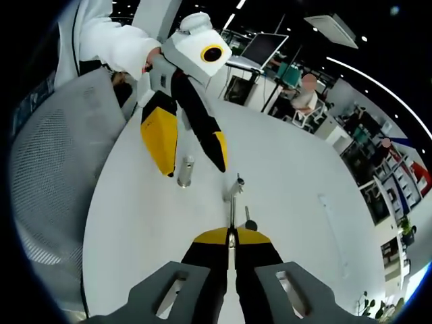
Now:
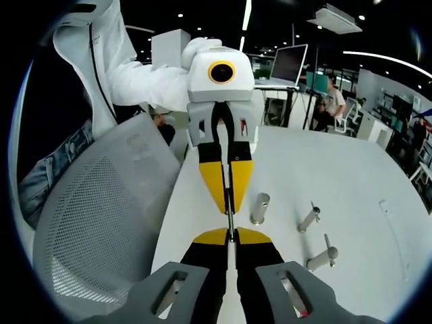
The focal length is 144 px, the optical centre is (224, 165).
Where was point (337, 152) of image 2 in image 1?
[285, 138]
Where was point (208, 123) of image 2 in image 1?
moved
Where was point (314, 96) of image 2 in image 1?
[281, 86]
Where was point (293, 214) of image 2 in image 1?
[221, 184]
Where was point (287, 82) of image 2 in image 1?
[254, 63]
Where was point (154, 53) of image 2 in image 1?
[139, 11]
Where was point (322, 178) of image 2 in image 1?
[260, 157]
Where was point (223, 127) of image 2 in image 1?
hidden
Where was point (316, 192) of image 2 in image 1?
[251, 168]
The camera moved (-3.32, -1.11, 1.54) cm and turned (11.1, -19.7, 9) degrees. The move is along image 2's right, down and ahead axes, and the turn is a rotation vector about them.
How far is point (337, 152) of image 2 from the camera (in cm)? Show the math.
Same point in image 1: (285, 138)
Lens distortion: too large to triangulate
Depth ≈ 42.6 cm
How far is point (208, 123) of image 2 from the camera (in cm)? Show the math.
Same point in image 1: it moved, so can't triangulate
Depth ≈ 14.9 cm
